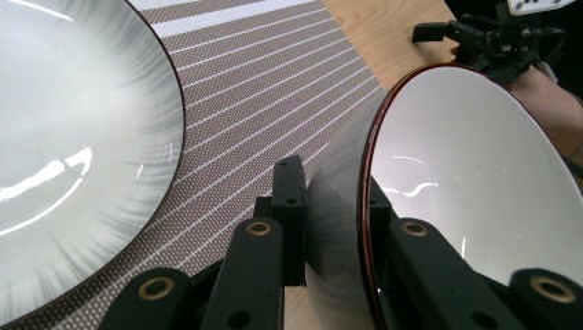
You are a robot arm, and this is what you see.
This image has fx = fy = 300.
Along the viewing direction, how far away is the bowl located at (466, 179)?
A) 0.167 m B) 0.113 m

A

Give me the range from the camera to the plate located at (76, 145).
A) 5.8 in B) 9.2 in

A

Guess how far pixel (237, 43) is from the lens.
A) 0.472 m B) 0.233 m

B

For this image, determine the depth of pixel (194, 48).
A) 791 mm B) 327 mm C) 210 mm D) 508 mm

C

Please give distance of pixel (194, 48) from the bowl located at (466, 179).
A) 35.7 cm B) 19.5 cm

B

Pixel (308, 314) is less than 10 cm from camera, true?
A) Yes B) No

B

